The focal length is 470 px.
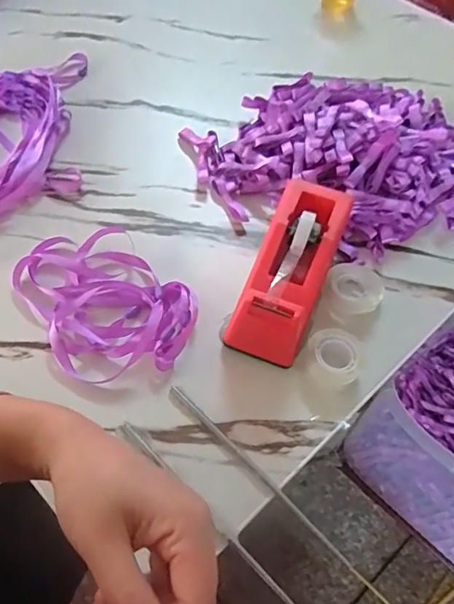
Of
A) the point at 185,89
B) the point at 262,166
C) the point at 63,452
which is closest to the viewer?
the point at 63,452

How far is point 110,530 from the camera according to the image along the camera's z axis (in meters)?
0.195

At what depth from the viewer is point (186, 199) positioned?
1.678 ft

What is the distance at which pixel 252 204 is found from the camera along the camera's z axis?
0.522 metres

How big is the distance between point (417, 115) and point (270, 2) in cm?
35.8

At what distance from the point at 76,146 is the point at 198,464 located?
386mm

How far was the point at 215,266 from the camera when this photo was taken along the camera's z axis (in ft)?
1.499

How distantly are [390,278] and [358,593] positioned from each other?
31.61 inches

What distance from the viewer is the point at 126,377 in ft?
1.237

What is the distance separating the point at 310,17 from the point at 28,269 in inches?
23.04

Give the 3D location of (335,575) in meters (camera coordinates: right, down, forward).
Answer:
(0.228, 0.587, 0.973)

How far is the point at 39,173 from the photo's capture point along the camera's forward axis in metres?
0.486

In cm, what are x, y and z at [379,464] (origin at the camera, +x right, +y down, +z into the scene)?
(23.4, 25.9, 74.4)

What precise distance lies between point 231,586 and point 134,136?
0.870m

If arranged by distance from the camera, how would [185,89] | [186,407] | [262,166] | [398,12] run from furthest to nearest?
[398,12], [185,89], [262,166], [186,407]

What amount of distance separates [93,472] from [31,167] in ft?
1.233

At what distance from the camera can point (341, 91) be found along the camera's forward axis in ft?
2.005

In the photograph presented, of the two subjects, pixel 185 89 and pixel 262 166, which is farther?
pixel 185 89

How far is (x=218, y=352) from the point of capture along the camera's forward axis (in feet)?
1.340

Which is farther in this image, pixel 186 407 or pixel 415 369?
pixel 415 369

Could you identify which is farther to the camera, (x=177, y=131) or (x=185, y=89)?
(x=185, y=89)

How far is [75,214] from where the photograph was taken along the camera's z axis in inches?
18.90

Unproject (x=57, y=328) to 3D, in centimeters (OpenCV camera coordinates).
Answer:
(-14.7, 2.4, 39.2)
